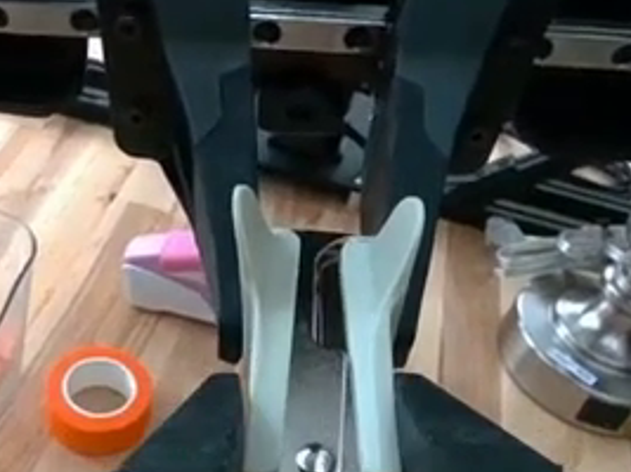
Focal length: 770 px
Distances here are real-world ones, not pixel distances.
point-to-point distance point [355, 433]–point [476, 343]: 47.5 cm
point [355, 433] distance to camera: 10.1 cm
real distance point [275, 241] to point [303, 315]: 1.4 cm
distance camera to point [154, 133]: 17.5 cm
